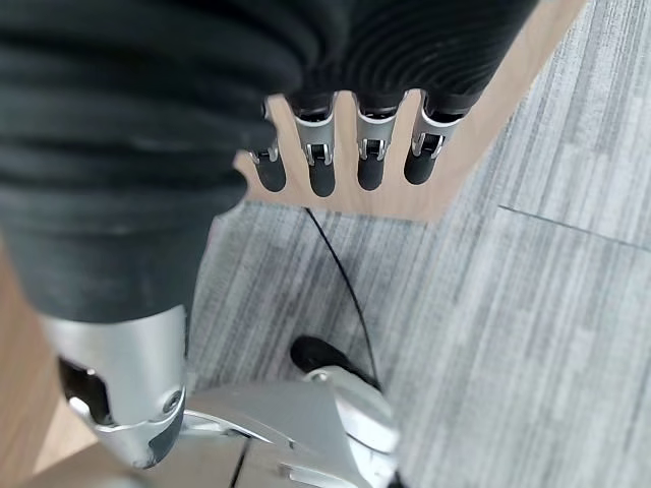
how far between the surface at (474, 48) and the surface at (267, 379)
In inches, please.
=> About 25.0 in.
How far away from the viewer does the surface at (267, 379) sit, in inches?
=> About 24.6 in.
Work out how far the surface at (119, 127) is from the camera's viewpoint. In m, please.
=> About 0.049 m.
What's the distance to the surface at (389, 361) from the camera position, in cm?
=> About 61.0 cm.
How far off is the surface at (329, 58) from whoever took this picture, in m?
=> About 0.067 m.
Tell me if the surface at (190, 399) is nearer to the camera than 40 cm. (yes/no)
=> Yes.
